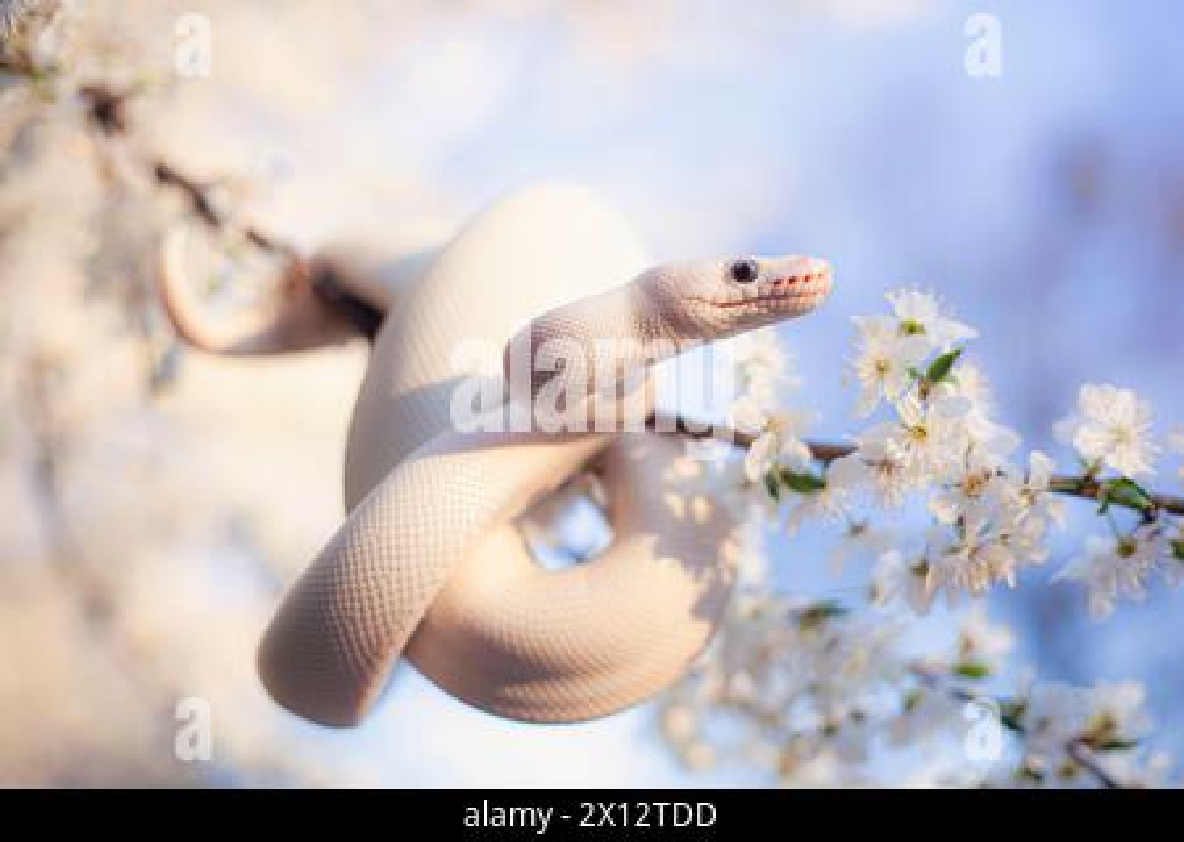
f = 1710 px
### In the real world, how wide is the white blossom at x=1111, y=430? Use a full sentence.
The estimated width of the white blossom at x=1111, y=430 is 2.4 centimetres.

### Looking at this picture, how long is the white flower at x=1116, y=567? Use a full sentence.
Along its longest axis, the white flower at x=1116, y=567 measures 2.8 centimetres.

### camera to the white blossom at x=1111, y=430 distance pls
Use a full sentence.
The distance between the camera and the white blossom at x=1111, y=430 comes out to 41.2 centimetres.

